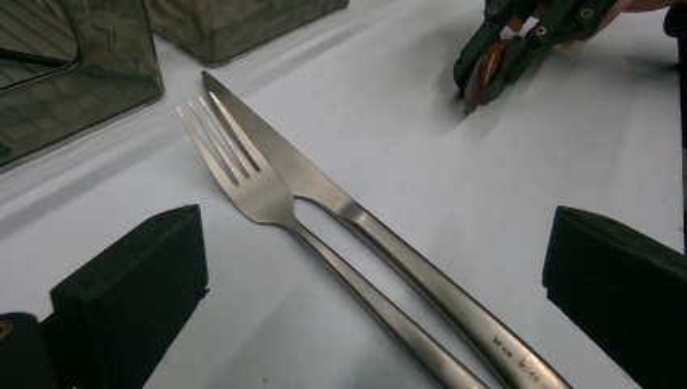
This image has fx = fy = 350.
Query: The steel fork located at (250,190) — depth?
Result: 15.7 centimeters.
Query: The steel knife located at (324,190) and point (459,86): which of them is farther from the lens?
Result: Point (459,86).
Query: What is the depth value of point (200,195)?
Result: 15.3 centimeters.
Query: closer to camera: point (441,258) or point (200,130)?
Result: Point (441,258).
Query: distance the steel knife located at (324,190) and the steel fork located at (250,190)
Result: 3.3 centimeters.
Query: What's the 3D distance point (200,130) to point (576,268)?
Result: 16.7 centimeters.
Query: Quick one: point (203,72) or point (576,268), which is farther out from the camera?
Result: Point (203,72).
